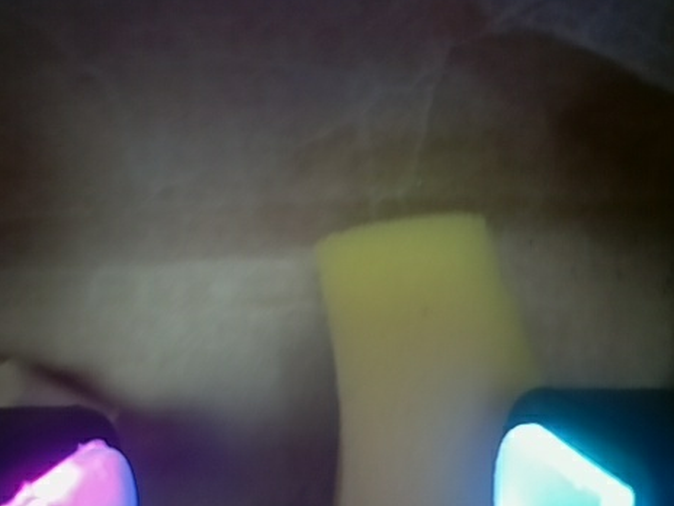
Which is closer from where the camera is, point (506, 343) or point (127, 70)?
point (127, 70)

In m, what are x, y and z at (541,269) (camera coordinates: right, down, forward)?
(0.041, 0.003, 0.098)

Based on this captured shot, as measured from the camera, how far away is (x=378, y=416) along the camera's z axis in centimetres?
9.2

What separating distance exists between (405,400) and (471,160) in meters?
0.047

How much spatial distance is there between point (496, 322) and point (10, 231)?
0.320ft

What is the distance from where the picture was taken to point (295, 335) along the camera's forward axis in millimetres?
94

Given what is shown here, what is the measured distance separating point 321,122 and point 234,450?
0.209 feet

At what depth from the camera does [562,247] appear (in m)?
0.099

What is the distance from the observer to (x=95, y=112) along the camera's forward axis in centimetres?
7.7

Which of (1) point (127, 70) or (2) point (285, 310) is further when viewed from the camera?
(2) point (285, 310)

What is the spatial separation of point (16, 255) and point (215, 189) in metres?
0.043

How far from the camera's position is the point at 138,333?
9.2 centimetres

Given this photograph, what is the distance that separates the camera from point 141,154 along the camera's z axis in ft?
0.274

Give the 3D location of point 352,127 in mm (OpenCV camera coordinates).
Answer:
(3, -22, 87)

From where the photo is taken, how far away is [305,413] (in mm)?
92

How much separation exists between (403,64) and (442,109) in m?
0.012

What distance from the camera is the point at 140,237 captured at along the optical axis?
0.301 feet

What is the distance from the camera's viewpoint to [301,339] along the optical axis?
9.4cm

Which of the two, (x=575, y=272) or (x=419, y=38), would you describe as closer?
(x=419, y=38)

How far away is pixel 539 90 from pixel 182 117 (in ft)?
0.201

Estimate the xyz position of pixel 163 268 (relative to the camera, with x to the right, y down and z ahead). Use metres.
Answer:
(-0.035, 0.003, 0.093)
